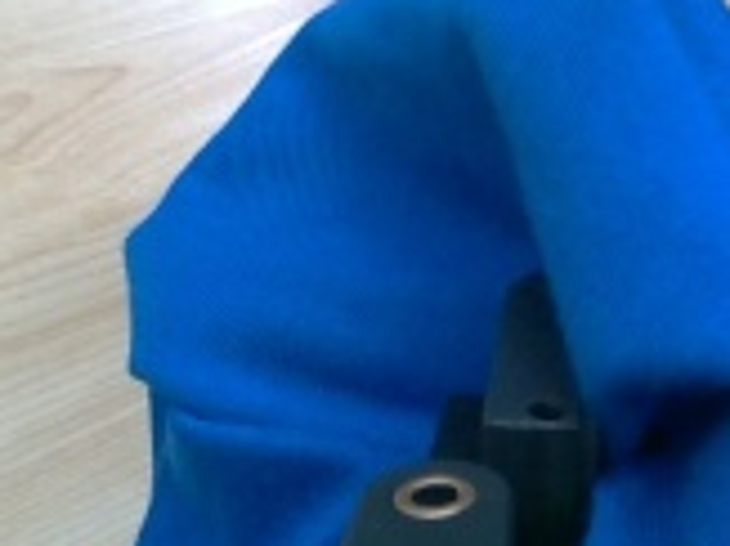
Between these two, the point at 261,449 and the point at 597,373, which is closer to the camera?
the point at 597,373

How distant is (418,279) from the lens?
0.107m

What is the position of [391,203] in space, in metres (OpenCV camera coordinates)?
(0.003, -0.008, 0.109)

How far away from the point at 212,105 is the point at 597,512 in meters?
0.222

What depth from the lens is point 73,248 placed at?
24.9 centimetres

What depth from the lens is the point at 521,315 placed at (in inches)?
3.74

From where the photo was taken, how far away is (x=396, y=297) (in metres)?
0.108

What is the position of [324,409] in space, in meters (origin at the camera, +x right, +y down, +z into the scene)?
(-0.004, 0.015, 0.110)

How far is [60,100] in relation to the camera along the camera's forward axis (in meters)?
0.279

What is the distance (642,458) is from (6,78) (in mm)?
244

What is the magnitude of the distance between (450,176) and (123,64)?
0.672 ft

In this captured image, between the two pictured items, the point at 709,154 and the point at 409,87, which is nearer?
the point at 709,154

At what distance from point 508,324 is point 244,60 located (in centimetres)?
21.5

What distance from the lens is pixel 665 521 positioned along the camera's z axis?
7.3cm

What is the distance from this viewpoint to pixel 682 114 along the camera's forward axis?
0.082 meters

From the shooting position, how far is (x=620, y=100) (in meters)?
0.084

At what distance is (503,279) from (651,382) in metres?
0.032

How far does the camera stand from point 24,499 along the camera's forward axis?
0.211 meters

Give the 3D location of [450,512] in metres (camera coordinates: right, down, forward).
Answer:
(0.006, 0.017, 0.071)

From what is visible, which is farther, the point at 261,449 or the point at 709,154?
the point at 261,449
